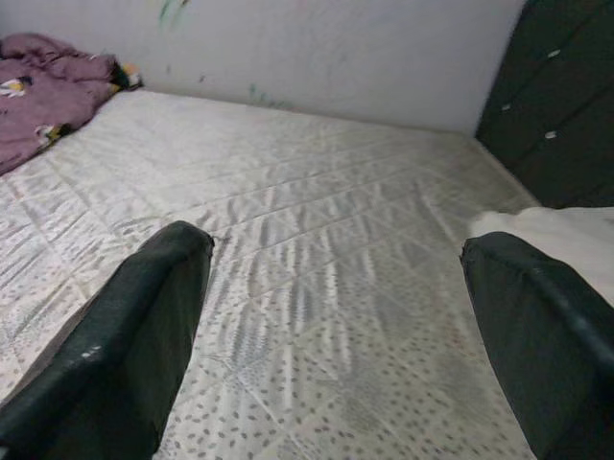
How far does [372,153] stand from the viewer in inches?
46.88

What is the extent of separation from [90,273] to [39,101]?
750 millimetres

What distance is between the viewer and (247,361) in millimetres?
518

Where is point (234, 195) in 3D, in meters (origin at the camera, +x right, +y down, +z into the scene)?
(-0.162, -0.067, 0.871)

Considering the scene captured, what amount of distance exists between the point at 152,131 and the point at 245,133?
26.3 centimetres

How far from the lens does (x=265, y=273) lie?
0.668 metres

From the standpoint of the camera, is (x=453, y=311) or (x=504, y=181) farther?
(x=504, y=181)

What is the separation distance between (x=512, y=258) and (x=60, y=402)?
8.4 centimetres

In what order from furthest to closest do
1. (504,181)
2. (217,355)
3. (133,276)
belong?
(504,181) → (217,355) → (133,276)

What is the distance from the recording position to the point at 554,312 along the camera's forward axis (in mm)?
68

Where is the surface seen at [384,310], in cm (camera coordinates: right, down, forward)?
(12.5, 13.8, 63.5)

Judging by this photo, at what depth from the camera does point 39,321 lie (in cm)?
52.9

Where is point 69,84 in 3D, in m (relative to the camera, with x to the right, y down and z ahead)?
(-0.741, -0.440, 1.213)

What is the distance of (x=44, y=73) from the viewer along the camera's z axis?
123.6 centimetres

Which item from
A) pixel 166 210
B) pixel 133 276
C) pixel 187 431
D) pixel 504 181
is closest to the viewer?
pixel 133 276

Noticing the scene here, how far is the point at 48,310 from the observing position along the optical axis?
544mm

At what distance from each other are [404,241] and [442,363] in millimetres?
301

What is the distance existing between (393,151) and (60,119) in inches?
37.15

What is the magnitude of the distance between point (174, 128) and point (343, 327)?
32.79 inches

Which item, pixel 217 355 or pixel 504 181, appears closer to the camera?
pixel 217 355

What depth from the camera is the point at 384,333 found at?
1.946 feet

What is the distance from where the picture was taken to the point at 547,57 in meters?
1.070

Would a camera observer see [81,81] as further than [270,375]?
Yes
